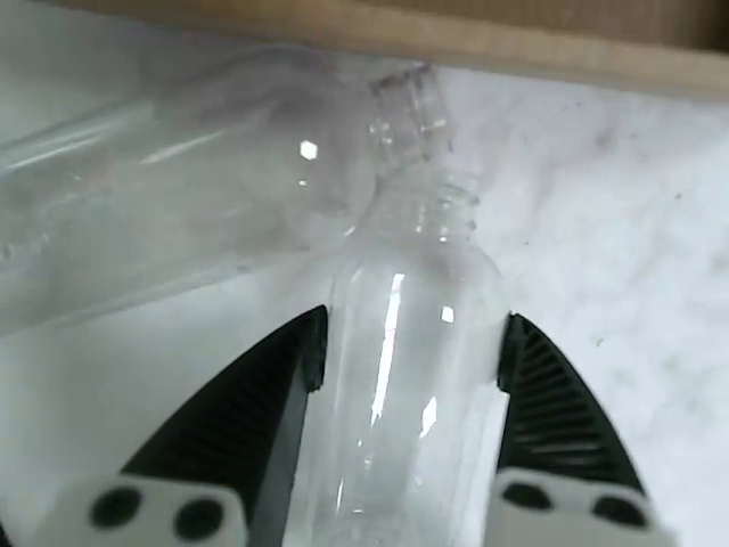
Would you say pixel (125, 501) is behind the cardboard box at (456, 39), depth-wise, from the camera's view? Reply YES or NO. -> NO.
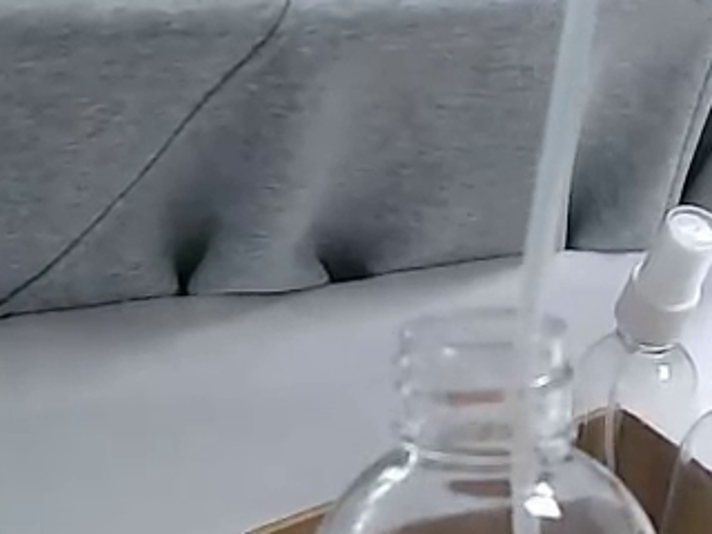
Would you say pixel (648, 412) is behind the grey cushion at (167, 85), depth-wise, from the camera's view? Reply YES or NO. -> NO.
